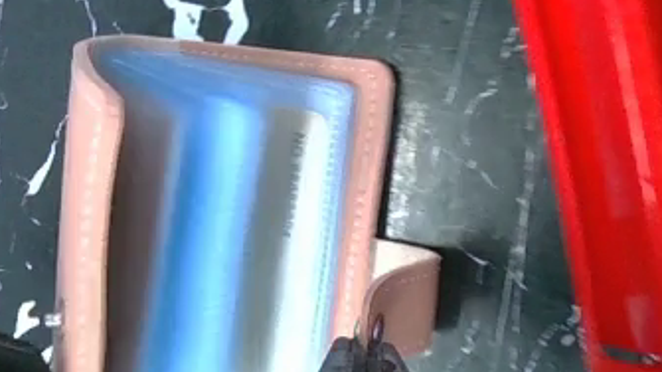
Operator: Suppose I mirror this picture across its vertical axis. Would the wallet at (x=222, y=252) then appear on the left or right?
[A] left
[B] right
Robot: [B] right
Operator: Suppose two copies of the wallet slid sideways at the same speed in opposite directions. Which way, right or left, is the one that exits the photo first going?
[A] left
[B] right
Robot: [A] left
